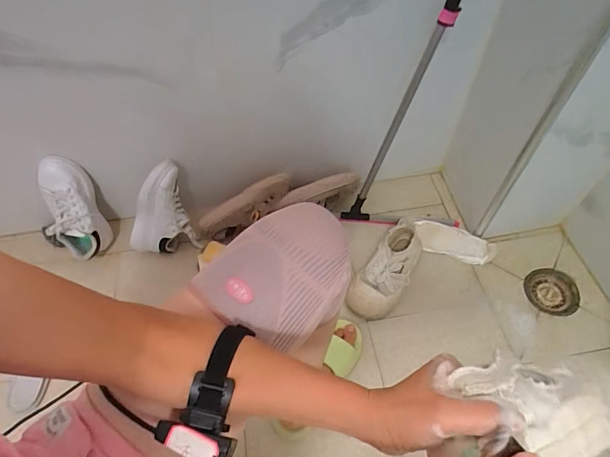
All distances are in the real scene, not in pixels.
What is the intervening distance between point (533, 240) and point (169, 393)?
0.968 metres

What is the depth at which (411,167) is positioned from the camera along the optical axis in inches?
45.99

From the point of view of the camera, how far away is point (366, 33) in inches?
32.02

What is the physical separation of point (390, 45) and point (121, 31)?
57.6 centimetres

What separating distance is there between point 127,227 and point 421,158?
873 mm

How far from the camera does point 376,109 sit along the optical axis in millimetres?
900

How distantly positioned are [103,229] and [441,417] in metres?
0.902

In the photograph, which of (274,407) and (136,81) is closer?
(274,407)

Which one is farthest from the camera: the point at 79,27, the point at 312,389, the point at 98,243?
the point at 98,243

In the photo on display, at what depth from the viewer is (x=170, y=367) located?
1.089ft

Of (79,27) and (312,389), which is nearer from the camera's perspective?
(312,389)

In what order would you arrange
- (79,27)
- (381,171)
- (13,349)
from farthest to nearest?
(381,171)
(79,27)
(13,349)

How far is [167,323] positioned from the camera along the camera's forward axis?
13.55 inches

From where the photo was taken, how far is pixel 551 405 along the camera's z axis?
0.312 metres

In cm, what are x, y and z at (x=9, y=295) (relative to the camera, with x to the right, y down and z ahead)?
(-19.6, 4.5, 25.1)

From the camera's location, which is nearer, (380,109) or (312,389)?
(312,389)

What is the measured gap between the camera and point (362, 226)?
1.025 meters

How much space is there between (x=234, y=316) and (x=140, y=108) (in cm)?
61.1

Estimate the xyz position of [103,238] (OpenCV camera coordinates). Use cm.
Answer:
(-50.2, 2.5, 94.1)

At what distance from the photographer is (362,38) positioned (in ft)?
2.708

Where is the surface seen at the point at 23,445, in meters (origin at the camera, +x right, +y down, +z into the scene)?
(-0.281, 0.216, 0.378)

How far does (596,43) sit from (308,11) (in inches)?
18.11

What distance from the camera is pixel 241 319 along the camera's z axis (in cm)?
38.7
